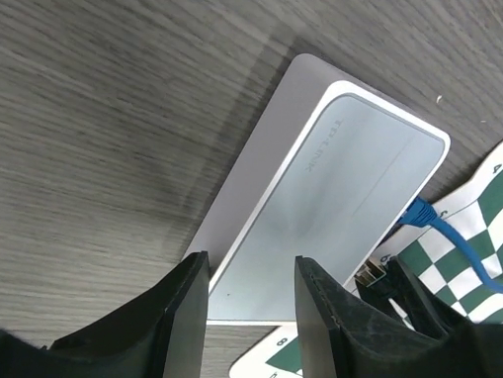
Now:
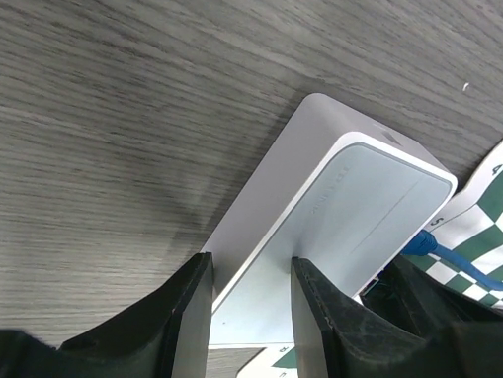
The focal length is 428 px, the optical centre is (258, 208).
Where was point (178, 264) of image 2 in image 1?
[166, 253]
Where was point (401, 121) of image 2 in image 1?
hidden
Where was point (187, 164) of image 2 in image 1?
[185, 142]
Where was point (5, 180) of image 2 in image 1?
[11, 134]
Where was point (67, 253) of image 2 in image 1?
[58, 224]
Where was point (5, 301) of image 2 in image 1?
out of view
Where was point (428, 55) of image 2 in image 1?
[407, 64]
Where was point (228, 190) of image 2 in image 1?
[220, 175]
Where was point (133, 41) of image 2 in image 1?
[151, 10]
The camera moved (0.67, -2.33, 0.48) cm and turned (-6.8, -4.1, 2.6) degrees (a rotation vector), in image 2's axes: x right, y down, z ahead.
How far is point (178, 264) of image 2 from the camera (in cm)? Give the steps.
In image 1: (166, 253)
Lens distortion: small
Without the rotation = (166, 253) rotated by (6.8, 4.1, -2.6) degrees = (199, 205)
Shift in y = 205 - 264 = -59 px
Pixels from centre = 205 - 208 = -3 px
Depth = (focal length · move down - pixels from centre · move ahead) / shift = (428 · (-2.33) - (-3) · 0.48) / (-59) = (-997.24 - (-1.44)) / (-59) = -995.8 / (-59) = 16.9 cm
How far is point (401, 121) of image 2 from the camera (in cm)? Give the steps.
In image 1: hidden, so can't triangulate
Estimated depth ≈ 15.5 cm
